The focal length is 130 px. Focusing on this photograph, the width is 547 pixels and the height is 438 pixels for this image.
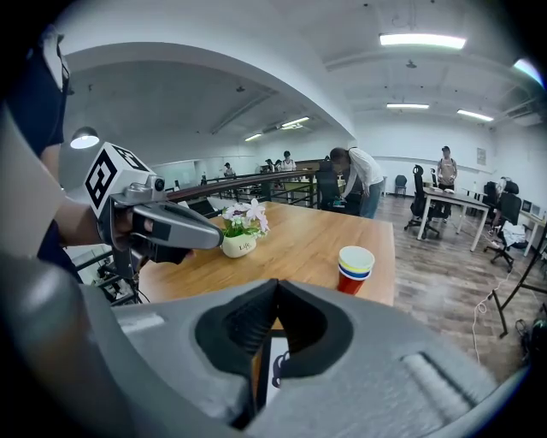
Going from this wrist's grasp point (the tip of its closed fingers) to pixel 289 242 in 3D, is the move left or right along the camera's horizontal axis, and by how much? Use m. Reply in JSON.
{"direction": "right", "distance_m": 0.058}

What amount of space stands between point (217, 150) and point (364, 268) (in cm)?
707.0

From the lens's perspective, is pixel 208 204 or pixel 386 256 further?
pixel 208 204

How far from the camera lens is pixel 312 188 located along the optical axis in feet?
7.855

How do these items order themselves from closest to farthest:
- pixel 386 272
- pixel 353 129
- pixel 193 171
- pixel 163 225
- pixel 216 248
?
pixel 163 225
pixel 386 272
pixel 216 248
pixel 353 129
pixel 193 171

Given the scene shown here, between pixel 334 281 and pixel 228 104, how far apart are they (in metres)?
5.104

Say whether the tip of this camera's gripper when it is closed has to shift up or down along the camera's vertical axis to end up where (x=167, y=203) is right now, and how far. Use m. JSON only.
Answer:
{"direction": "up", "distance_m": 0.071}

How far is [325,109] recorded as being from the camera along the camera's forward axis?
201.0 cm

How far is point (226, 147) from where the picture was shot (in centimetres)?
578.1

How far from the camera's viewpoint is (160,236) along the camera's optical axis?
0.106 m

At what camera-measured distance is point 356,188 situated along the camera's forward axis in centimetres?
231.1

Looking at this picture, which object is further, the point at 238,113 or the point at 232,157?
the point at 232,157

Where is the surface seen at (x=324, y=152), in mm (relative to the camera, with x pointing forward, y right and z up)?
(5135, 2078, 2751)

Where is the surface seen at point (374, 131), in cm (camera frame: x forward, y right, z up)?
(361.3, 365.5, 314.7)

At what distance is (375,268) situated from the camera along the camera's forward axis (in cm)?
32.1

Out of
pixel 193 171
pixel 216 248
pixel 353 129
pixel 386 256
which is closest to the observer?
pixel 386 256

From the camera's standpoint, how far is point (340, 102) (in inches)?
103.62

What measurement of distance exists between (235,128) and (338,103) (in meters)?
4.782

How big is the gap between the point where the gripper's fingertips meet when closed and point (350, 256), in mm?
230

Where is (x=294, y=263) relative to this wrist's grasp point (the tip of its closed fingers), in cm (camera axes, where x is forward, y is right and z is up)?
(29.1, 6.4, -9.9)

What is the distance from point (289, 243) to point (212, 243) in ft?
1.309

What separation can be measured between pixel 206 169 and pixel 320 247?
6569 mm

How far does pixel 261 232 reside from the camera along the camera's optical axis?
407 millimetres

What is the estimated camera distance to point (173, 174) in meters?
4.651

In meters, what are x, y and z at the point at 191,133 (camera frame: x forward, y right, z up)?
(4.546, -3.806, 3.630)

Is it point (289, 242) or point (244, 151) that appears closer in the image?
point (289, 242)

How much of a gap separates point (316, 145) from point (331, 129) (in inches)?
37.25
